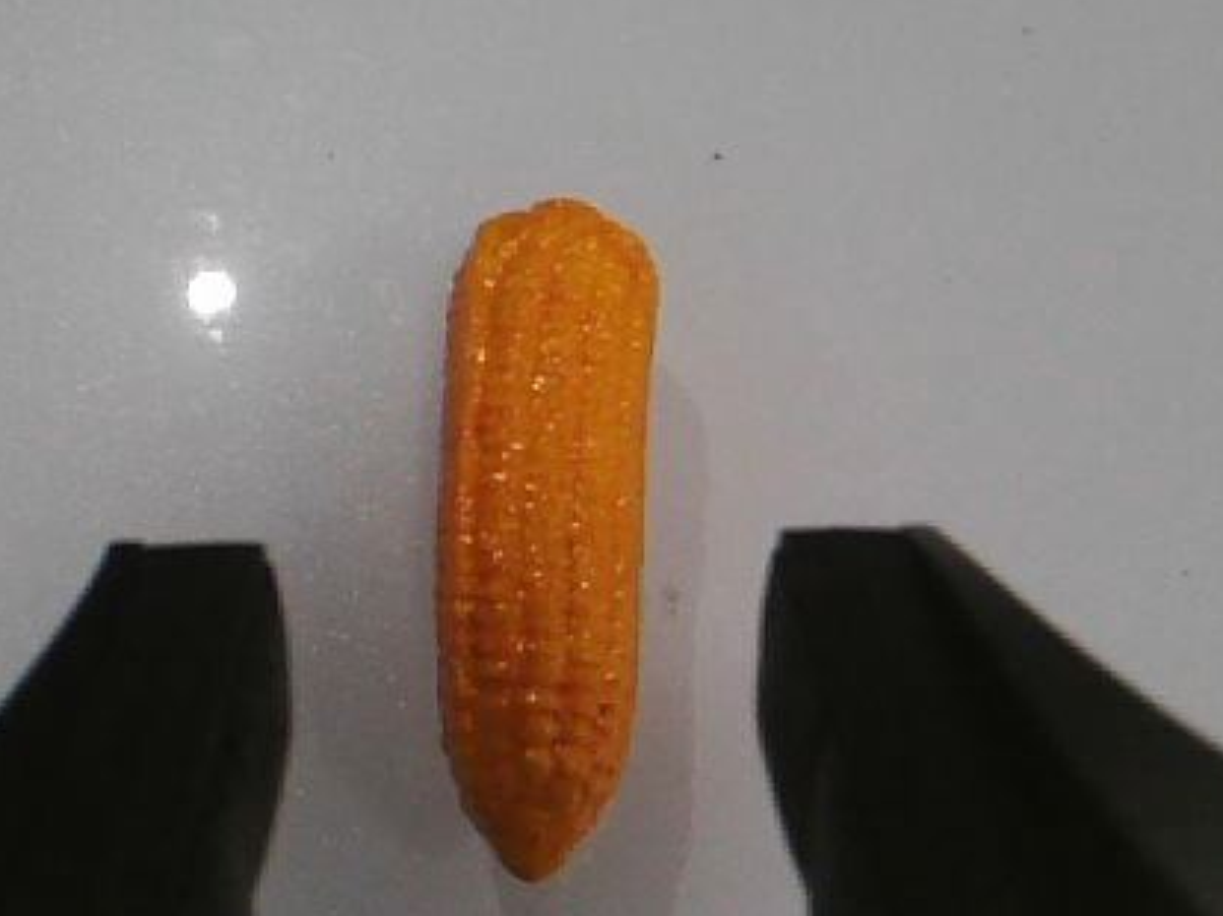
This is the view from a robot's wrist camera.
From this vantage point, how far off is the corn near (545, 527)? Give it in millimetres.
273 millimetres
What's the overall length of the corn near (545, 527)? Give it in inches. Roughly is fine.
5 inches
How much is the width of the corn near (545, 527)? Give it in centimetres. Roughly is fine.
4 centimetres
